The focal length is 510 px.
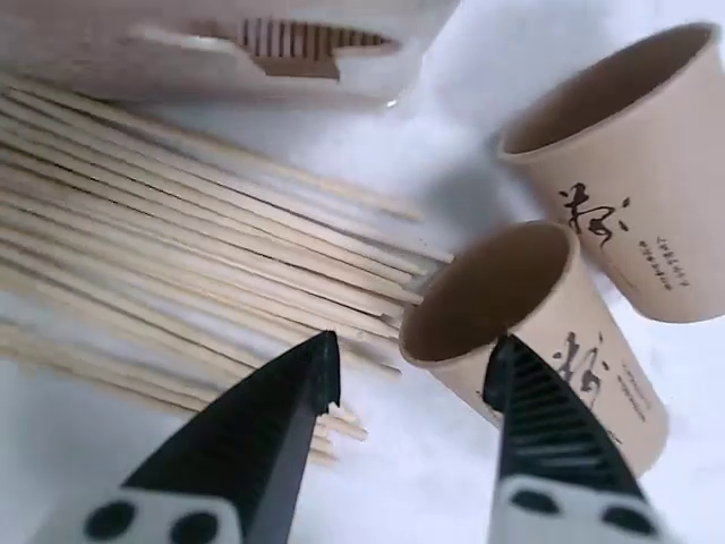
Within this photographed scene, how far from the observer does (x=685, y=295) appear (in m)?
0.18

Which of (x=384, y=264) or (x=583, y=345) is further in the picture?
(x=384, y=264)

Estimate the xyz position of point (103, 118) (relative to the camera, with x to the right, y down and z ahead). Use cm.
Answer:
(-11.5, -6.5, 21.8)

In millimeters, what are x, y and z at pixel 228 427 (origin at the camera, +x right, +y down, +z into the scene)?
(-27, 29, 96)

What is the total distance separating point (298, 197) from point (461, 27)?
0.326 ft

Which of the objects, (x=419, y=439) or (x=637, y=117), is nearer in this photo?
(x=637, y=117)

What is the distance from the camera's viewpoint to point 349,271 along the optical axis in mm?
230

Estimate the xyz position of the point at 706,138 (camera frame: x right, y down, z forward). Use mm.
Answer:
(101, -41, 156)

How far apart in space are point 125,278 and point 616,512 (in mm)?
221

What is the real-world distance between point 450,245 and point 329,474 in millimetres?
127

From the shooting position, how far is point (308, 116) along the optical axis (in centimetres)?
22.2

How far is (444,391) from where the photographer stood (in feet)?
0.80

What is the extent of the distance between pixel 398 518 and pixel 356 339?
0.10 meters

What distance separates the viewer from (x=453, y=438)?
246 mm

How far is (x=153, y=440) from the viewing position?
248 mm

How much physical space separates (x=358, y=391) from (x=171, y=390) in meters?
0.09

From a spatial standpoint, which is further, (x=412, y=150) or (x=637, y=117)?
(x=412, y=150)

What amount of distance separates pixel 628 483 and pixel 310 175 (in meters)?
0.17

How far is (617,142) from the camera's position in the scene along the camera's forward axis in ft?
0.51

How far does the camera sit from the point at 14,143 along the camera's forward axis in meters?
0.22

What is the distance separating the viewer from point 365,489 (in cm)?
25.3
